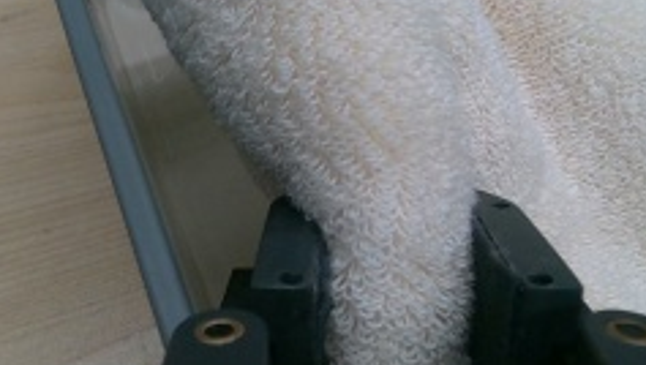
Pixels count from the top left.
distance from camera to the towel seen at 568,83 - 5in
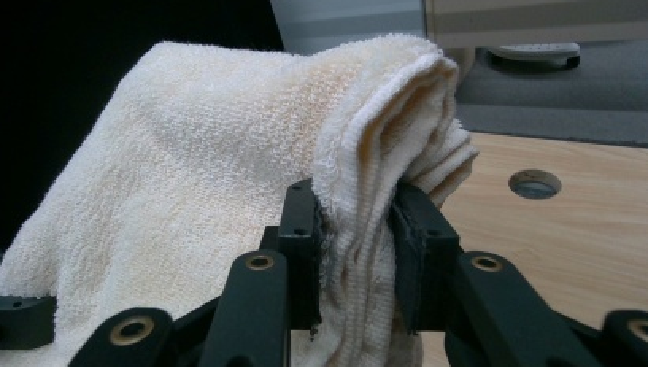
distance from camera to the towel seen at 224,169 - 4in
